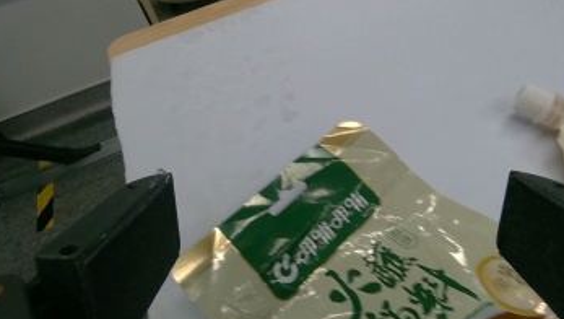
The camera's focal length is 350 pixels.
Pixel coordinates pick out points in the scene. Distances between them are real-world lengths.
The distance of point (12, 26) from point (197, 137) is about 123.9 cm.
The depth of point (44, 197) is 110.0 cm.
Measured from the camera, point (197, 137) is 25.9 cm away.
